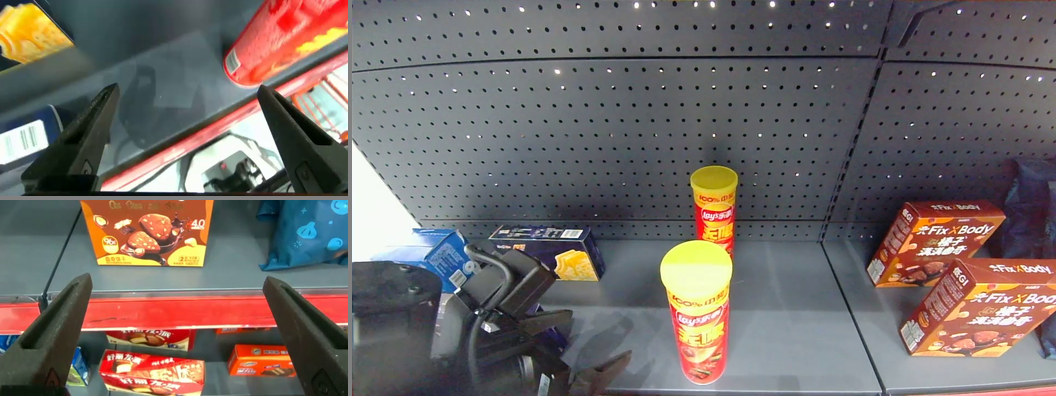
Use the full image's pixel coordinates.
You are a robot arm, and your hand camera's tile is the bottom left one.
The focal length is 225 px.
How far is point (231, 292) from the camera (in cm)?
26.1
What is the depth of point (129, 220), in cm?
23.7
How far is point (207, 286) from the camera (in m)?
0.27
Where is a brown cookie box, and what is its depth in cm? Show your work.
Position in the image: (150, 212)
Endpoints: (84, 216), (210, 216)
Span in the image = 210 - 84 = 126 px
Actual span ≈ 13.2 cm
Depth = focal length × actual span / span in the image = 225 × 13.2 / 126 = 23.6 cm
